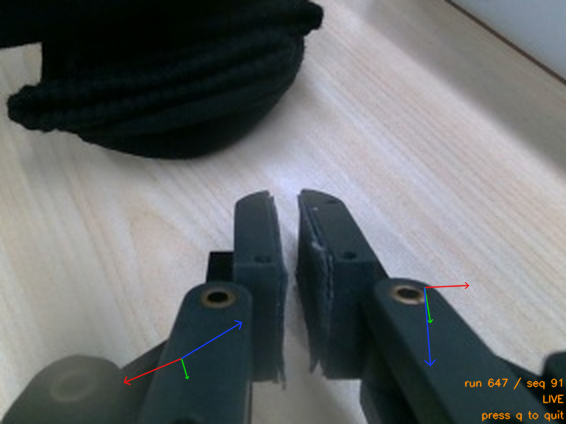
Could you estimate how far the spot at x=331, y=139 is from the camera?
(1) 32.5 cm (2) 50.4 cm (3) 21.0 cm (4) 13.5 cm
(4) 13.5 cm
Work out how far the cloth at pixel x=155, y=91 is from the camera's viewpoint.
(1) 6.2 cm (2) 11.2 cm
(2) 11.2 cm
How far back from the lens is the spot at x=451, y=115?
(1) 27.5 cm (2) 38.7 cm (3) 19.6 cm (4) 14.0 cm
(4) 14.0 cm
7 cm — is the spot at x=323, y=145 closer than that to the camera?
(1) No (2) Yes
(1) No
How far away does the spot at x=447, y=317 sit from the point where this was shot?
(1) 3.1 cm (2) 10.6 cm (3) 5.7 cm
(3) 5.7 cm
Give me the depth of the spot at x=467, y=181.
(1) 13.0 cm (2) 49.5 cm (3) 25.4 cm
(1) 13.0 cm
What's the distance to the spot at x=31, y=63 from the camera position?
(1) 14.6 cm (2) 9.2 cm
(1) 14.6 cm
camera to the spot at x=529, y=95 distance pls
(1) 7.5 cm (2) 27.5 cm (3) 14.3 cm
(3) 14.3 cm
